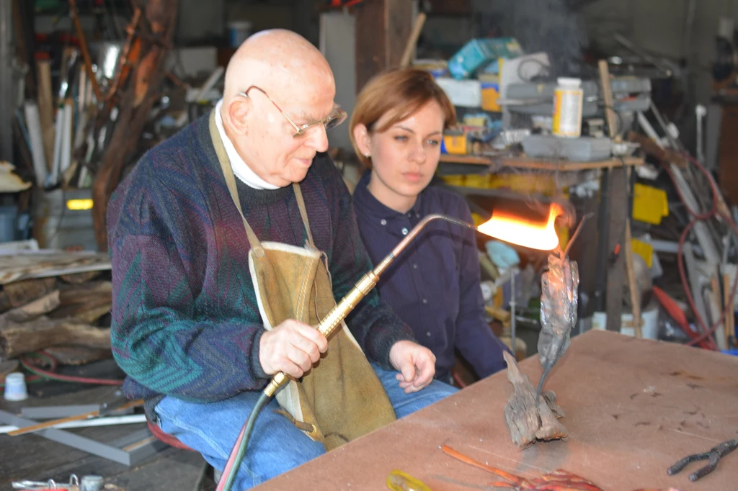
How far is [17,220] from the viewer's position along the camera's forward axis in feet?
16.9

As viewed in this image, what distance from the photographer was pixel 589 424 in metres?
1.66

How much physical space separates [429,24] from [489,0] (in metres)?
1.69

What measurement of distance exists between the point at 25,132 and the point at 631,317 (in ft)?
15.0

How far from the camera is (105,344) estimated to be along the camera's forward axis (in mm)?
4113

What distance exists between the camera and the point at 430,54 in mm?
6078

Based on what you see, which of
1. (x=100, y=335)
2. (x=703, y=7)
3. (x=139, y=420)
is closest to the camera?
(x=139, y=420)

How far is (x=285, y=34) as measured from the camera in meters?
1.98

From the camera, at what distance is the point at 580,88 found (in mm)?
3654

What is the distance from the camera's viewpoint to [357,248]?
2359mm

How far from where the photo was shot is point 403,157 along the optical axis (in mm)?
2676

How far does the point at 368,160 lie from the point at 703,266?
104 inches

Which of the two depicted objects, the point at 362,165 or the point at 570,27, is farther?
the point at 570,27

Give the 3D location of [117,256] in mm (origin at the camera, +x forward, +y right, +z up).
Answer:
(1884, -610, -27)

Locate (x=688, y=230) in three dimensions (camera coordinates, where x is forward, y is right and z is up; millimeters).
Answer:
(4520, 1857, 90)

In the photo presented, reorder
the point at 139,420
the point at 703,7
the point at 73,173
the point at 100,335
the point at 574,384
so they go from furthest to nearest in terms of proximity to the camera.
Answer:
1. the point at 703,7
2. the point at 73,173
3. the point at 100,335
4. the point at 139,420
5. the point at 574,384

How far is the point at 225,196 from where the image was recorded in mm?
2002

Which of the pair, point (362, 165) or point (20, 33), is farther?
point (20, 33)

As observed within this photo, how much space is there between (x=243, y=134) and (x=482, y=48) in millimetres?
2433

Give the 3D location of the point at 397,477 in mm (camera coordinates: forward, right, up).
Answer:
(1363, 50, -407)

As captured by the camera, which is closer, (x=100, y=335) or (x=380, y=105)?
(x=380, y=105)

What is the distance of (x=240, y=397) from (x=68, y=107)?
4513mm

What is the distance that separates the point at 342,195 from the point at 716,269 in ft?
9.57
